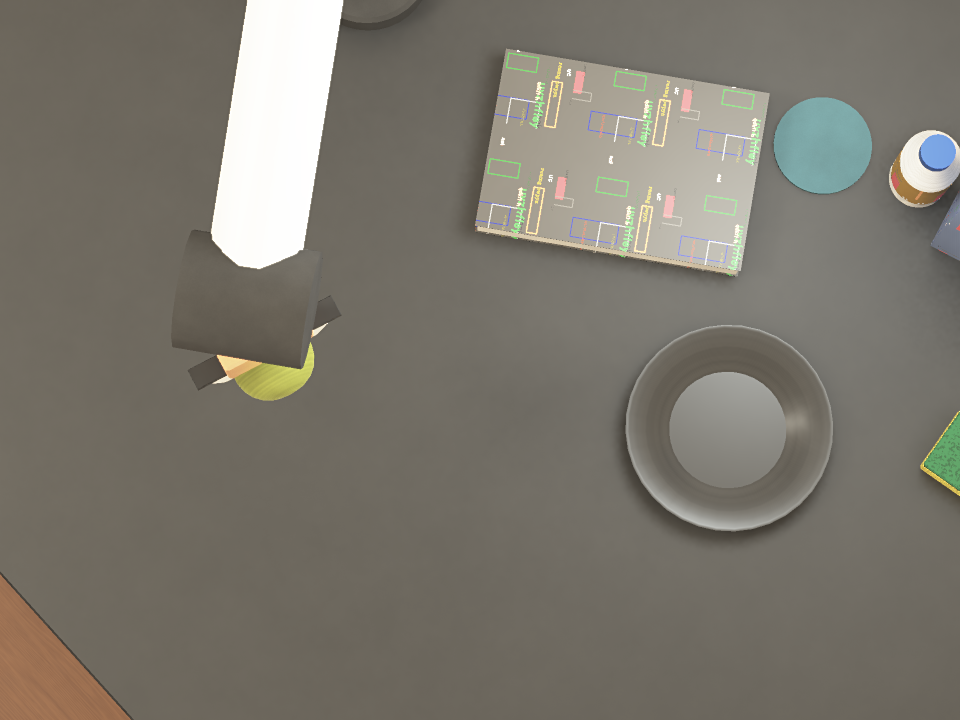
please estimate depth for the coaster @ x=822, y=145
~2.77 m
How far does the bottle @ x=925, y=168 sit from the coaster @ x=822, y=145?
~0.13 m
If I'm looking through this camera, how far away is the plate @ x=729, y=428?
~2.74 m
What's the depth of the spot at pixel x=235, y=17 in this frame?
~2.79 m
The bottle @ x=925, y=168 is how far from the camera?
~2.67 m
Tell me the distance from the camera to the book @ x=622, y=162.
~2.74 m
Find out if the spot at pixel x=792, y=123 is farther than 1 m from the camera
Yes
